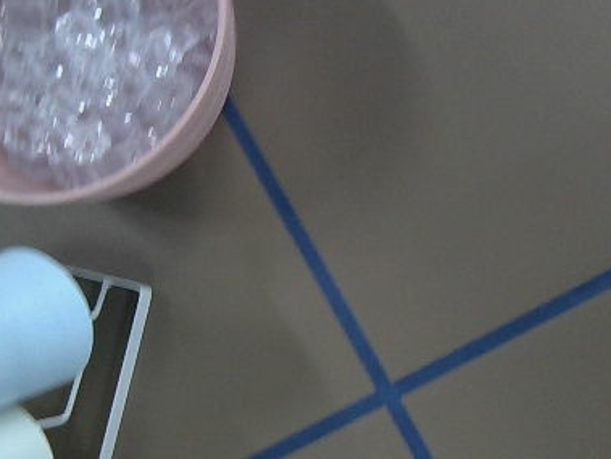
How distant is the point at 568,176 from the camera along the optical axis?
0.424 m

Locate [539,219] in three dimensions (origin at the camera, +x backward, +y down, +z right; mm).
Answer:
(-423, -6, 134)

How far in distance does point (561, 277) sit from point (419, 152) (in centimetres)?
10.9

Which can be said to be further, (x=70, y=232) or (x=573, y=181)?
(x=70, y=232)

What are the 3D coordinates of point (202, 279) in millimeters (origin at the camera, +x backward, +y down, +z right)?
(-461, 31, -63)

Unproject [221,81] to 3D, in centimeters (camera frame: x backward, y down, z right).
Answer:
(-41.1, -8.0, -4.5)

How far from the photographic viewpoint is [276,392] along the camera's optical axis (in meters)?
0.440

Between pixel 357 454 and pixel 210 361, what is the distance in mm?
104

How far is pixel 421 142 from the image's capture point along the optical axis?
0.444 metres

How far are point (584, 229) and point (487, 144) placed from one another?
74mm

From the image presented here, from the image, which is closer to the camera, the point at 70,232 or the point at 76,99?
the point at 76,99

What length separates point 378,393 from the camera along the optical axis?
42.7cm

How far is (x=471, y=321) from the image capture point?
422 millimetres

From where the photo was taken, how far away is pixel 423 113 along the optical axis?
446 millimetres

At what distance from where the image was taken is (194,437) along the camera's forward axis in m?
0.446

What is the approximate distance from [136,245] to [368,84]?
0.174 m

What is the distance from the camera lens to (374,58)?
0.456 metres

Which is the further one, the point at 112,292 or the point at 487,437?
the point at 112,292

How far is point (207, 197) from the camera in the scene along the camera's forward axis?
46.8 cm

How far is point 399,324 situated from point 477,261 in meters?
0.058

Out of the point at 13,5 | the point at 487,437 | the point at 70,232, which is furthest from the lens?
the point at 70,232

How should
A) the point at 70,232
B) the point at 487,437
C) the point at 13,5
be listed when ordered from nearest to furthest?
the point at 487,437 < the point at 13,5 < the point at 70,232

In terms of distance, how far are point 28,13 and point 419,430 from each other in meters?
0.326
